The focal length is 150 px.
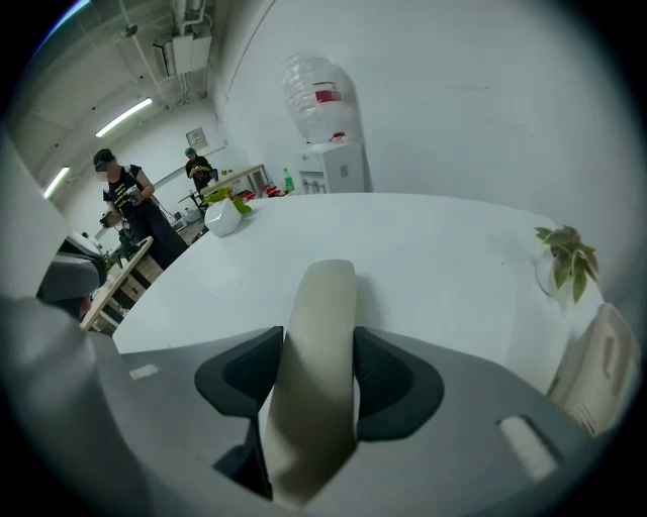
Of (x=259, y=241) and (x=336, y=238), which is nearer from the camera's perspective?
(x=336, y=238)

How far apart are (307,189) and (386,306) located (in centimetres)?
89.2

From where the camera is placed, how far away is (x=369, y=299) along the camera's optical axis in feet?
0.478

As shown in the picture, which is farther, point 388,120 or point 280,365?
point 388,120

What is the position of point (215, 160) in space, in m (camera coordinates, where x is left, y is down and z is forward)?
(2.890, -2.620, 3.349)

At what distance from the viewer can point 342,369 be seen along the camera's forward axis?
7.7cm

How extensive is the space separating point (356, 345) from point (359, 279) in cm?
8.9

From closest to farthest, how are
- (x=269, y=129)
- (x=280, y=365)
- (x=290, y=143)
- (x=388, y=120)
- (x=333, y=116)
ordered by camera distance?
(x=280, y=365) < (x=388, y=120) < (x=333, y=116) < (x=290, y=143) < (x=269, y=129)

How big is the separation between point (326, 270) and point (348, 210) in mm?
204

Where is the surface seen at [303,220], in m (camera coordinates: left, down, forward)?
(0.033, -0.067, 0.300)

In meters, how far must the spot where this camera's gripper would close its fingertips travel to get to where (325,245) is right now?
0.137

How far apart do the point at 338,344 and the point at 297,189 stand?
132.3cm

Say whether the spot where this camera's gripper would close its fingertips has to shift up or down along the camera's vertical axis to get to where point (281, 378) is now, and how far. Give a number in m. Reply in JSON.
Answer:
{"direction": "down", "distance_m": 0.024}

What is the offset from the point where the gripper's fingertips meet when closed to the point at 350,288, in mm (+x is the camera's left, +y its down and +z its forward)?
(-30, -27, 5)

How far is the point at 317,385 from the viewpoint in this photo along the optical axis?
0.071 m

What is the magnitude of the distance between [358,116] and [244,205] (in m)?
0.751

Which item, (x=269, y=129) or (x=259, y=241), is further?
(x=269, y=129)

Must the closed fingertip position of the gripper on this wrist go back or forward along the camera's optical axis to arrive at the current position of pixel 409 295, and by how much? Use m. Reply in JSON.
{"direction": "forward", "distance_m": 0.030}

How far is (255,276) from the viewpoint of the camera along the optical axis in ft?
0.690

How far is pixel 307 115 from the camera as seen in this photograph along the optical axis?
59.0 centimetres

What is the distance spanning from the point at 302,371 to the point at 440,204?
1.096ft

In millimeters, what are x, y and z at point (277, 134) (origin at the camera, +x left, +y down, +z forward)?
(433, -1219, 1292)

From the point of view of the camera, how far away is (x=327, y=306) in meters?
0.101

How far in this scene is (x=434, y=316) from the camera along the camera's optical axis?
114mm

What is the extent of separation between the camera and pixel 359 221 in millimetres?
253

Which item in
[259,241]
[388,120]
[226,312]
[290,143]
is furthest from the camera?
[290,143]

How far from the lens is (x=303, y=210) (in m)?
0.338
